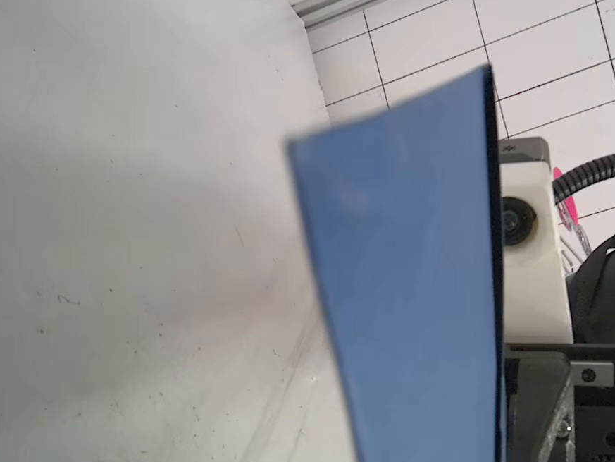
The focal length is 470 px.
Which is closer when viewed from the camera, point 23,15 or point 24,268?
point 24,268

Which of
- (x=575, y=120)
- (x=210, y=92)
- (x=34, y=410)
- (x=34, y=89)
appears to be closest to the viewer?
(x=34, y=410)

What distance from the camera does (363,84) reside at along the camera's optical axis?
2.618 ft

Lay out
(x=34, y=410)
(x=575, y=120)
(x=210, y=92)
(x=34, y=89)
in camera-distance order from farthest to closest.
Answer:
(x=575, y=120) → (x=210, y=92) → (x=34, y=89) → (x=34, y=410)

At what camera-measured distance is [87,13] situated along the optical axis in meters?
0.302

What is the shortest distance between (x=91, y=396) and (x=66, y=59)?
0.518 ft

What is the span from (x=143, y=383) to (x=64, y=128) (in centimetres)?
11.9

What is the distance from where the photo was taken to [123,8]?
339mm

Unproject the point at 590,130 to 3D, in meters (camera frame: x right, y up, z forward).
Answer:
(0.427, 0.142, 0.664)

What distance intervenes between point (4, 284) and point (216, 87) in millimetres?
273

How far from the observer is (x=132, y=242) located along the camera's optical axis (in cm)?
27.2

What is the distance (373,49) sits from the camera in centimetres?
79.4

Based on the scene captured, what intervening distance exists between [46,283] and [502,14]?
0.728m

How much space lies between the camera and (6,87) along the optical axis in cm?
23.3

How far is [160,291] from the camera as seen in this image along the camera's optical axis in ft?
0.916

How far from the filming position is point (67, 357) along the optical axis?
21.2cm

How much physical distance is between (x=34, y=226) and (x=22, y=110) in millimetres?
50

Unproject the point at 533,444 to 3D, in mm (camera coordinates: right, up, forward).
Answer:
(72, -63, 135)

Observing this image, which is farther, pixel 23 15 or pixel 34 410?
pixel 23 15

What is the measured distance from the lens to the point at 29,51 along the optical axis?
9.93 inches

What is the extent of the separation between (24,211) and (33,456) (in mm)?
91

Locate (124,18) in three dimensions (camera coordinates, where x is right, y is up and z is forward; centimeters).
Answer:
(-10.7, 12.0, 33.7)
